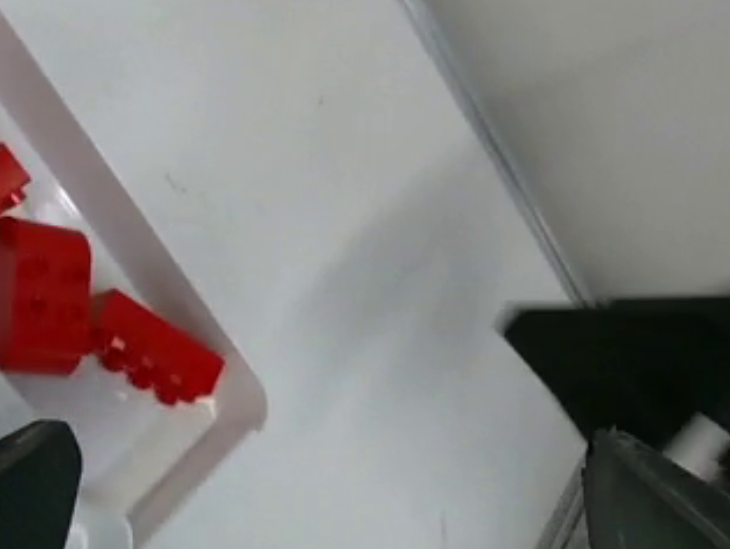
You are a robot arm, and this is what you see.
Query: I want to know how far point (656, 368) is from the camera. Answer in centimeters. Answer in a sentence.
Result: From the viewpoint of this photo, point (656, 368) is 29.5cm away.
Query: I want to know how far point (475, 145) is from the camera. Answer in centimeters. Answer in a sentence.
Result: From the viewpoint of this photo, point (475, 145) is 64.3cm away.
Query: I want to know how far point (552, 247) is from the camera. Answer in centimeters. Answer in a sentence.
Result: From the viewpoint of this photo, point (552, 247) is 71.1cm away.
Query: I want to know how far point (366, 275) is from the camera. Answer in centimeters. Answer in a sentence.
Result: From the viewpoint of this photo, point (366, 275) is 54.1cm away.
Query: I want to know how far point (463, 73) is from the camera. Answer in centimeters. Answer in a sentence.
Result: From the viewpoint of this photo, point (463, 73) is 67.2cm away.
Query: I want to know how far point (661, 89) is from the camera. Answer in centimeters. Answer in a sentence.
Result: From the viewpoint of this photo, point (661, 89) is 62.8cm away.
